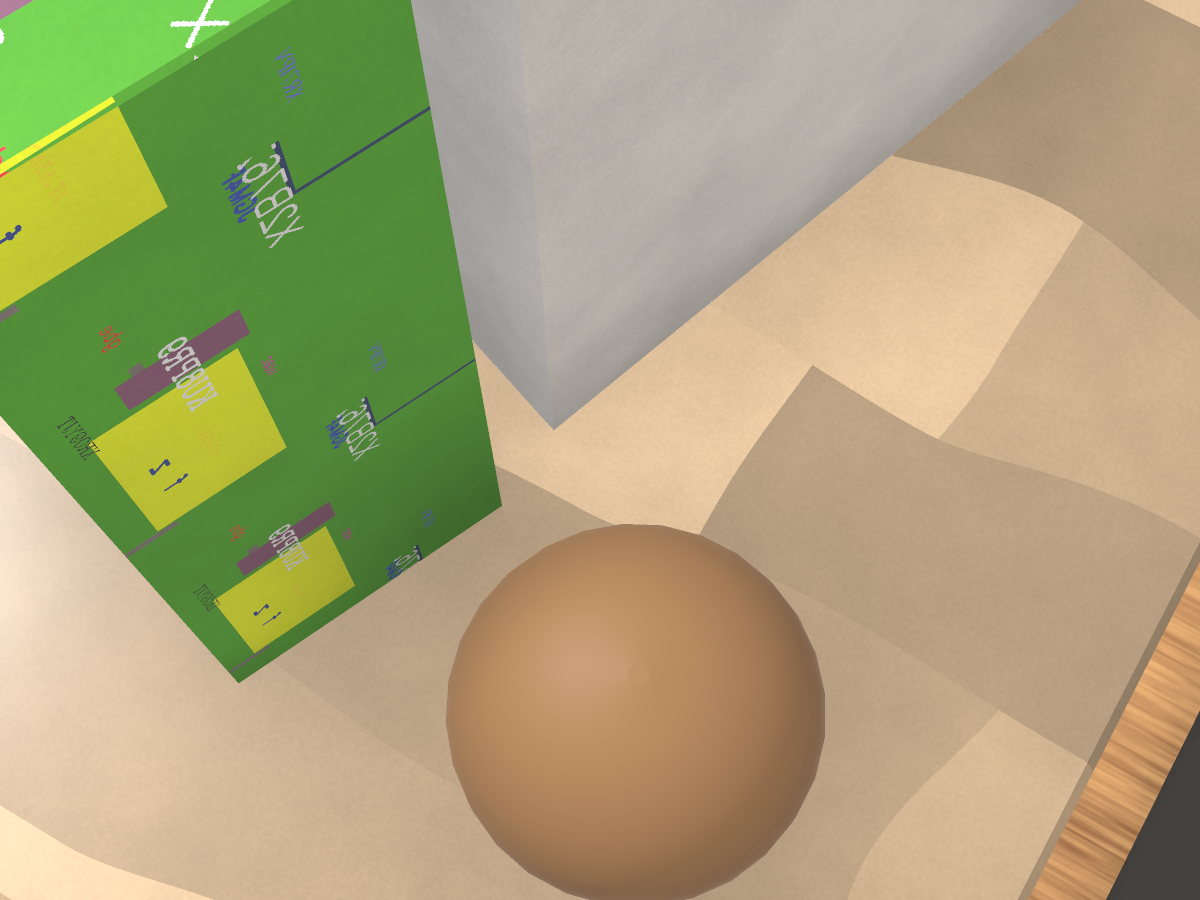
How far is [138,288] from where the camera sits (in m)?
0.232

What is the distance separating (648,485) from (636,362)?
0.086 ft

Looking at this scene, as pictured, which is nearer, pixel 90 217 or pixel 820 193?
pixel 90 217

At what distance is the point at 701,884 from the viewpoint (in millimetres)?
338

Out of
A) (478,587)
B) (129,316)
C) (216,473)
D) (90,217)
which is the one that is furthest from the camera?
(478,587)

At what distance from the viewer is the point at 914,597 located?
1.296 feet

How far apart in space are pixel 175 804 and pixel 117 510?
0.118 m

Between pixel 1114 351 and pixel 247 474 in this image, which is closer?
pixel 247 474

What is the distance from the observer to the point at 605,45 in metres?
0.276

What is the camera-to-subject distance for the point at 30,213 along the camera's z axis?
20.5 cm

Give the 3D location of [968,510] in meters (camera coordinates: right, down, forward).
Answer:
(0.074, 0.012, 0.401)

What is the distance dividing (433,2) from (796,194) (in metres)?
0.136

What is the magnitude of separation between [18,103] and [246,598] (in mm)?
163

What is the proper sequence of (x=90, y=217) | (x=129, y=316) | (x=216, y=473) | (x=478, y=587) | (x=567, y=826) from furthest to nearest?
(x=478, y=587) > (x=567, y=826) > (x=216, y=473) > (x=129, y=316) > (x=90, y=217)

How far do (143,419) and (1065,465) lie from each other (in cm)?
20.8

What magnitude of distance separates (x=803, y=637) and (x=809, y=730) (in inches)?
0.65

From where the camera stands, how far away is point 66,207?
20.8 centimetres

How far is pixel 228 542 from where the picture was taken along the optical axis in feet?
1.052

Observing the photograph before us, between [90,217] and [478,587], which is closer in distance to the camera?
[90,217]

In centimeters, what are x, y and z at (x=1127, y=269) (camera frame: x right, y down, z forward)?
(10.9, -3.7, 41.6)

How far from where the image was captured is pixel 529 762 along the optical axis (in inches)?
12.86

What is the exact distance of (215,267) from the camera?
0.786 feet

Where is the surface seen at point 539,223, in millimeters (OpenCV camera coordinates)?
(-9, -35, 311)
